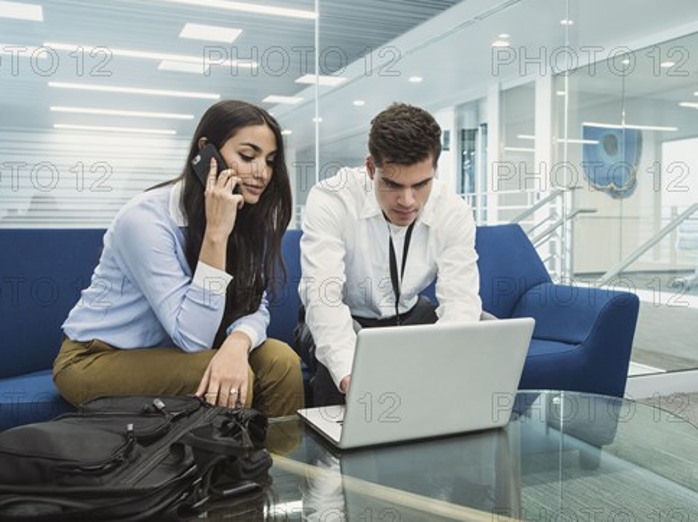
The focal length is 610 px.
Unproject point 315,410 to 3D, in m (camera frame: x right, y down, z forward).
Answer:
(-0.09, 0.37, 1.53)

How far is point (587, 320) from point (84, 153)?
2524mm

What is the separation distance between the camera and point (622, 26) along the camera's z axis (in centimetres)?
545

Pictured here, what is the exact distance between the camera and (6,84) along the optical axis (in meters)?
2.91

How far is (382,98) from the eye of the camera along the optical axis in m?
4.10

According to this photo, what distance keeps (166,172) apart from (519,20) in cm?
301

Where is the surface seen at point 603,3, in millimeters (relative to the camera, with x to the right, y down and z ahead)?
(2129, -2155, 5073)

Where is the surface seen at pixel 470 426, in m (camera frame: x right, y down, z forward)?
(0.27, 0.37, 1.36)

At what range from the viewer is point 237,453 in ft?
3.36

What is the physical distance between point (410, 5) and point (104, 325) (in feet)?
10.1

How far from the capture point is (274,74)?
11.3ft

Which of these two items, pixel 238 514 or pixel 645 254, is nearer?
pixel 238 514

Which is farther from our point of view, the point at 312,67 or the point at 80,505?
the point at 312,67

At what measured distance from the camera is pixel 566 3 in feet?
13.0

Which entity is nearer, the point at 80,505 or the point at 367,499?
the point at 80,505

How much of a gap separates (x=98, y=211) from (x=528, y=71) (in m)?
4.68

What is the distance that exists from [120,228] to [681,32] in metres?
5.28

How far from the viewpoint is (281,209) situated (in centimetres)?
191

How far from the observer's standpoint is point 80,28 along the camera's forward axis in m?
3.01

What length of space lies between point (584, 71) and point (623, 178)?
4.15ft

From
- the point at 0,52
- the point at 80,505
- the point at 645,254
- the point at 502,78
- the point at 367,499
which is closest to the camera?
the point at 80,505

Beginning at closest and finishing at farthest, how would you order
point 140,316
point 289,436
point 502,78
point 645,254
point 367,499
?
point 367,499 < point 289,436 < point 140,316 < point 645,254 < point 502,78

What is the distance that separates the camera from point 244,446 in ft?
3.45
